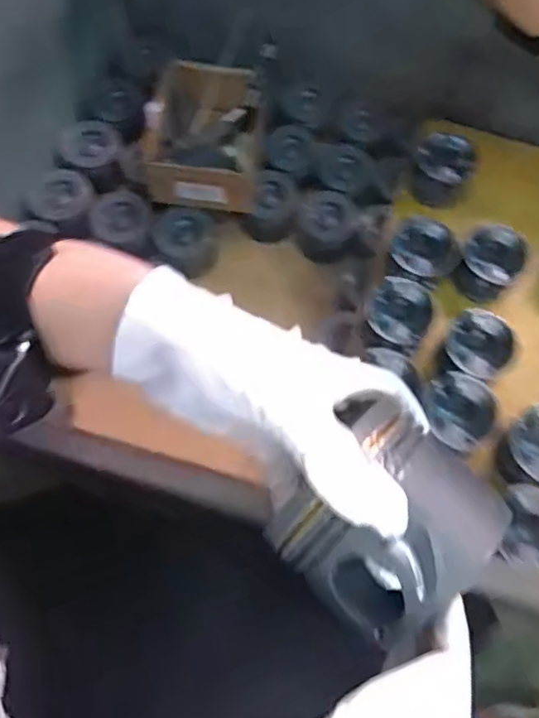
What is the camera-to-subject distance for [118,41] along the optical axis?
3.581ft

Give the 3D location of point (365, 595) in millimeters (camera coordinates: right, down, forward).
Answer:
(41, 96, 268)

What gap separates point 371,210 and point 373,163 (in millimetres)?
86

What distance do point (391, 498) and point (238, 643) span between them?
33.5 centimetres

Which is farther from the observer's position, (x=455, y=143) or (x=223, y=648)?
(x=455, y=143)

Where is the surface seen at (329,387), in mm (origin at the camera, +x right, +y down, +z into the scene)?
(29, 12, 291)

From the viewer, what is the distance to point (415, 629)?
261 mm

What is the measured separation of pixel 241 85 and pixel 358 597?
32.90 inches

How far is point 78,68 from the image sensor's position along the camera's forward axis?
1.158 meters

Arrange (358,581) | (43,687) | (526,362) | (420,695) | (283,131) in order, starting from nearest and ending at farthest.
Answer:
1. (420,695)
2. (358,581)
3. (43,687)
4. (526,362)
5. (283,131)

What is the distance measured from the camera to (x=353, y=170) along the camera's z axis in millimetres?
983

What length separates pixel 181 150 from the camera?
3.029 ft

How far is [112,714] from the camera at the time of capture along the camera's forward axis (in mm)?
520

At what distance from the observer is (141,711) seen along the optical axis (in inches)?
20.59

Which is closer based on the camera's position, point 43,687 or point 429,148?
point 43,687

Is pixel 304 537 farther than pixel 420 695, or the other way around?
pixel 304 537

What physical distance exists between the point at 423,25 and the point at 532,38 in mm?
303

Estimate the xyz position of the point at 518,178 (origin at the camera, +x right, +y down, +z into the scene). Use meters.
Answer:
(0.394, -0.285, 0.932)

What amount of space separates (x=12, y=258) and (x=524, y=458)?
24.72 inches

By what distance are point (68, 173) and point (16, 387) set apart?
749 millimetres

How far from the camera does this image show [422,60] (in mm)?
959

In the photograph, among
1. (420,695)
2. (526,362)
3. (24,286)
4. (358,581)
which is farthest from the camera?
(526,362)

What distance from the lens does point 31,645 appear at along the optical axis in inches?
20.53
